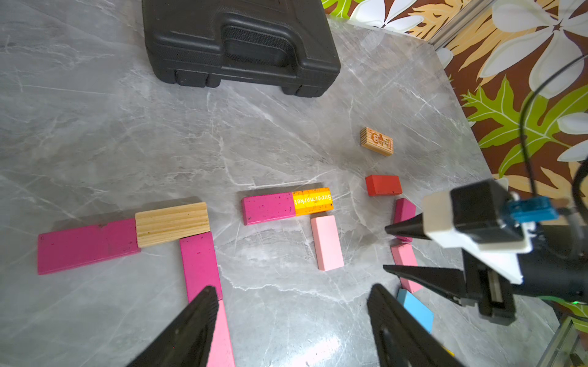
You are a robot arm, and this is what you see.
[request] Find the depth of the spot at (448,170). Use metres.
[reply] 0.442
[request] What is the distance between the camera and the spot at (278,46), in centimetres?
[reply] 26.7
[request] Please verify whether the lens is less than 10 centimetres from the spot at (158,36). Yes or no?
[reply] no
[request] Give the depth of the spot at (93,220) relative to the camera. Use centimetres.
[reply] 18.2
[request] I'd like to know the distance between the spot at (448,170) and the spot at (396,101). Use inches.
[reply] 7.1
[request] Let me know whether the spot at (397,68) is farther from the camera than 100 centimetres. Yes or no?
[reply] no
